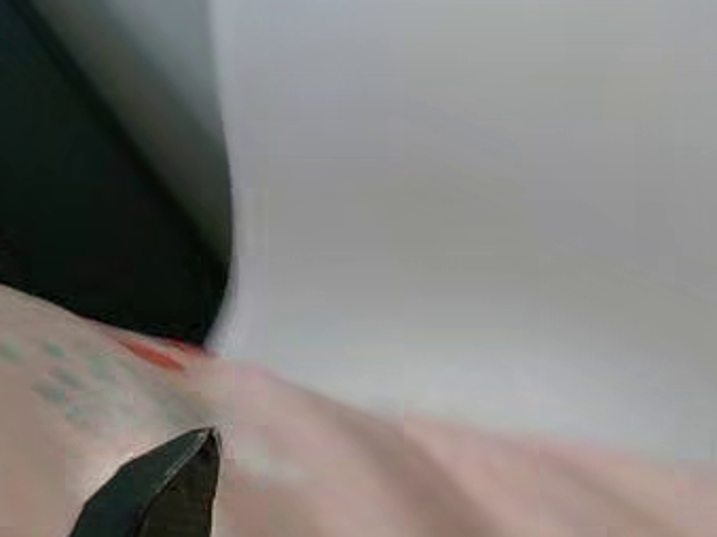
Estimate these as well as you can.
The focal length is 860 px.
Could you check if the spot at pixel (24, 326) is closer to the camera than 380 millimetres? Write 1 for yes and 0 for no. 1
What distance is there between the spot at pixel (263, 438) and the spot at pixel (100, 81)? Approximately 719 millimetres.
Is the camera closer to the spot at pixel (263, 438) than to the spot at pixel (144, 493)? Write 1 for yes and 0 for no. 0
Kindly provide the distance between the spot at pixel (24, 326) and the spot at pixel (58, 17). Approximately 709 millimetres.
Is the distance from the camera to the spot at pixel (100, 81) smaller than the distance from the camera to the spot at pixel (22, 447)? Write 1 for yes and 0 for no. 0
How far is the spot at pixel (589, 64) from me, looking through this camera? Approximately 358 millimetres.
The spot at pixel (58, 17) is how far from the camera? Approximately 841 millimetres.
